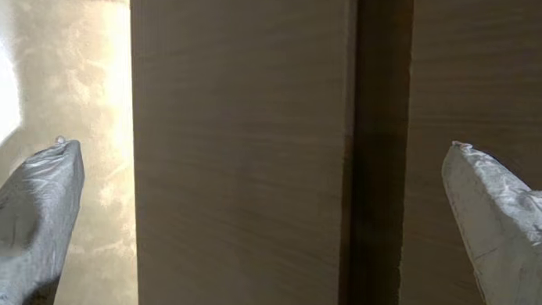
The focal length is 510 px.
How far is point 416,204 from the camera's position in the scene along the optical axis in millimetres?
191

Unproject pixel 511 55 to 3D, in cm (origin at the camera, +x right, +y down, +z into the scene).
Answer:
(7.2, -2.9, 16.1)

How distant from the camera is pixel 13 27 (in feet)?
1.83

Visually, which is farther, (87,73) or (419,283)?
(87,73)

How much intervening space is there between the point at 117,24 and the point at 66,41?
69 millimetres

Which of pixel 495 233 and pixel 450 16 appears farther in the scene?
pixel 450 16

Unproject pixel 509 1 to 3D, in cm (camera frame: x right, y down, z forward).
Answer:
(7.1, -4.5, 16.1)

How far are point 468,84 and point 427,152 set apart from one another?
2.7cm

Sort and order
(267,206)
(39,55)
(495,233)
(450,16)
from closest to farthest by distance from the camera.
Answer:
(495,233)
(450,16)
(267,206)
(39,55)

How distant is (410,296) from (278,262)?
0.277 feet

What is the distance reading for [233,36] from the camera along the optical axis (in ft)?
0.94

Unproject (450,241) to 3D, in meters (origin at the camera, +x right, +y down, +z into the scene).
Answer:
(0.062, 0.031, 0.180)

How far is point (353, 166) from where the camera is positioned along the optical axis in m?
0.22

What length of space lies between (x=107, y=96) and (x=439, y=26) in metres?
0.52

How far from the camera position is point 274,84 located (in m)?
0.26

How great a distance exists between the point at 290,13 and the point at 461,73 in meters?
0.10

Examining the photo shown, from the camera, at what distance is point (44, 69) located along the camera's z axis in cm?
57.8

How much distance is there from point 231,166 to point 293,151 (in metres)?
0.06

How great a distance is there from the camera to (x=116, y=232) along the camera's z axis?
640mm

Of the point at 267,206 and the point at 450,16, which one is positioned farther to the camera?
the point at 267,206

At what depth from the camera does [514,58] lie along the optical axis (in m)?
0.16

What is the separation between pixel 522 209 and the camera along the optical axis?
0.319ft

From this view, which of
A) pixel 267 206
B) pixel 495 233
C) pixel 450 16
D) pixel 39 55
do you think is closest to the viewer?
pixel 495 233
